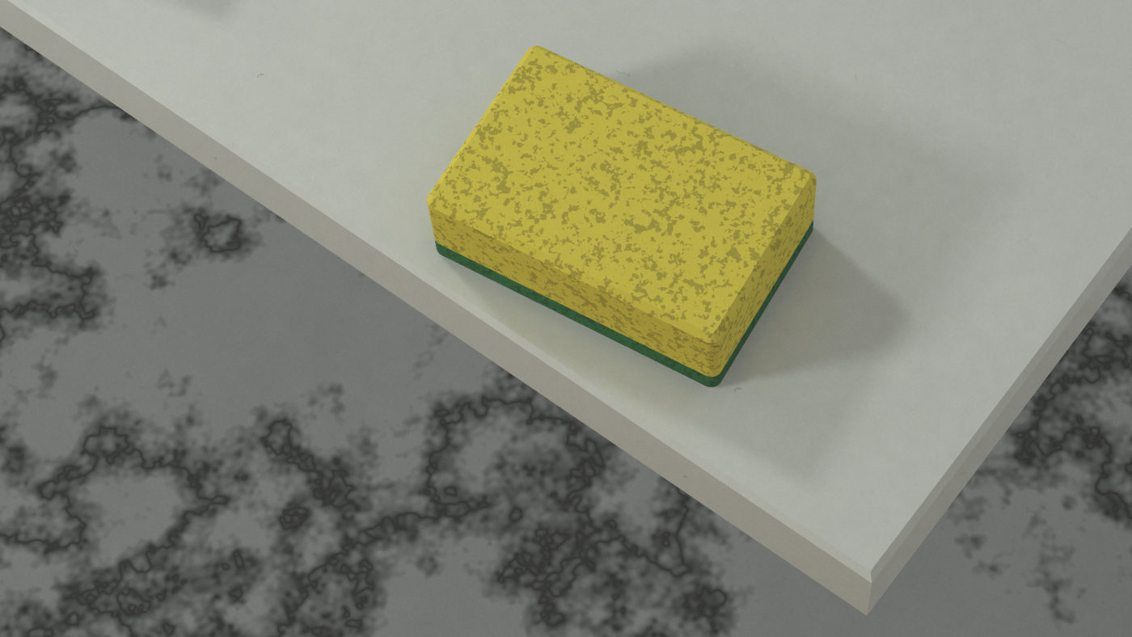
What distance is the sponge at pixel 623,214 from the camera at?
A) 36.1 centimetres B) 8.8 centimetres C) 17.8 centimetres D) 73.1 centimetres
D) 73.1 centimetres

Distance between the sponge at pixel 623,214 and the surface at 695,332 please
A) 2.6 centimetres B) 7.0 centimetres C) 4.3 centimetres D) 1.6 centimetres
C) 4.3 centimetres

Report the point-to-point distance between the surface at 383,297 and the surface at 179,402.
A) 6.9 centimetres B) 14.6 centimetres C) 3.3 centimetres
B) 14.6 centimetres

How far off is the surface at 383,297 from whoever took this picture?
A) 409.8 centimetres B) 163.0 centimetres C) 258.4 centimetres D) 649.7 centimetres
B) 163.0 centimetres

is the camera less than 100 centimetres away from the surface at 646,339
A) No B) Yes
B) Yes

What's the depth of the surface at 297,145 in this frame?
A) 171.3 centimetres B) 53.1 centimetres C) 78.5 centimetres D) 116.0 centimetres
C) 78.5 centimetres

